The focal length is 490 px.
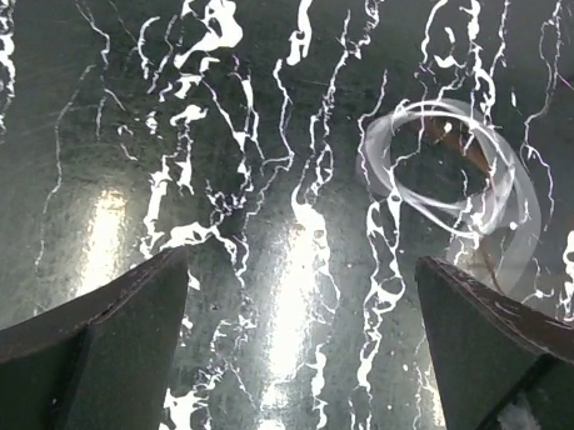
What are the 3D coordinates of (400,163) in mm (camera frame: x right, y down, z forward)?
(81, -37, 342)

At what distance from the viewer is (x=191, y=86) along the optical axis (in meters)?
0.32

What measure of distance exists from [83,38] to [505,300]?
29.5 centimetres

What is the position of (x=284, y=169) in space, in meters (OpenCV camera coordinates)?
(-0.001, -0.031, 0.328)

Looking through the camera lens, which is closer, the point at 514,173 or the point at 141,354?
the point at 141,354

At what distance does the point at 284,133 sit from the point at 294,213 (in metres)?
0.05

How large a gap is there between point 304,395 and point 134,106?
0.22 m

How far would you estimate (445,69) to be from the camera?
0.35m

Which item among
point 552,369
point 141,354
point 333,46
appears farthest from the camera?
point 333,46

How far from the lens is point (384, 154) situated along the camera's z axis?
34.0 cm

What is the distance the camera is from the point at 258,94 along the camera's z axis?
323 mm

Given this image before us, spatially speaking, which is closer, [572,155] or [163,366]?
[163,366]

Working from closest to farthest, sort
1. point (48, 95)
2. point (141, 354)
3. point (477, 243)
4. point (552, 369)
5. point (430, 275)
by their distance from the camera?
point (552, 369) → point (141, 354) → point (430, 275) → point (48, 95) → point (477, 243)

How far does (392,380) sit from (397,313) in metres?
0.05

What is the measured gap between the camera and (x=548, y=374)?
0.07 meters

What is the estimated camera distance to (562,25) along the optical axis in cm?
36.2

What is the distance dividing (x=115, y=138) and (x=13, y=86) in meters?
0.07

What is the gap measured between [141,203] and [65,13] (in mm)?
126

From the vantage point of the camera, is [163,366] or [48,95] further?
[48,95]

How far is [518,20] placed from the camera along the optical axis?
355mm

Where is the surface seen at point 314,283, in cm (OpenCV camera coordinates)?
(1.9, 4.6, 33.4)

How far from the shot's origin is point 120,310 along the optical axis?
9.8cm

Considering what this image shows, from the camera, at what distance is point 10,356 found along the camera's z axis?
69mm
